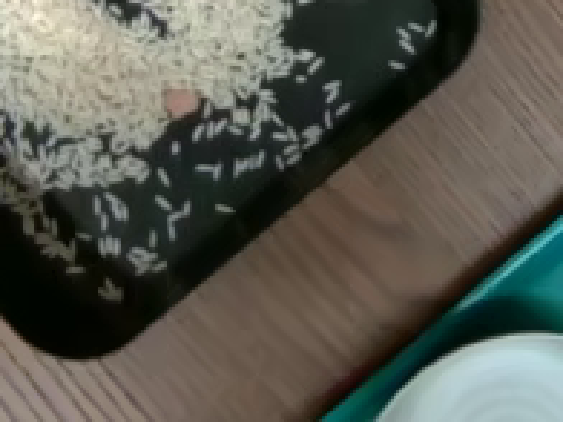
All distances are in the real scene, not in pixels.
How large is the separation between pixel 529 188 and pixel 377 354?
8.5 centimetres

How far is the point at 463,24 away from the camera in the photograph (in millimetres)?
325

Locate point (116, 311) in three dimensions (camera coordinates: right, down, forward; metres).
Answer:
(-0.058, 0.036, 0.357)

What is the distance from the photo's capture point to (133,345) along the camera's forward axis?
361 millimetres

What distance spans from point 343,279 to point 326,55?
0.272ft

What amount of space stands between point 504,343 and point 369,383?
0.172ft

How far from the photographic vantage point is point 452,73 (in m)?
0.329

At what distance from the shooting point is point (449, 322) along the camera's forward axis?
0.340m

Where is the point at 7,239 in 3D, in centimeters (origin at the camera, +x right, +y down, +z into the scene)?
(-9.5, 1.0, 35.4)

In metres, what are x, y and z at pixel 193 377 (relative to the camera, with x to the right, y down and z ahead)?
(-0.031, 0.062, 0.362)

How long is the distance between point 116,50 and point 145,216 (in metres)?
0.060

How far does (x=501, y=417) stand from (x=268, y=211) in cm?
11.7

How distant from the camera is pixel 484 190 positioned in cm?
34.2

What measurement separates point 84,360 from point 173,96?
10.3 centimetres

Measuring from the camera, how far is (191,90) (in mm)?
340

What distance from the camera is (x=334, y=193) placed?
347mm

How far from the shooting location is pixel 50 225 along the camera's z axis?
0.354m

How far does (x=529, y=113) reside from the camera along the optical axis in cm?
33.6
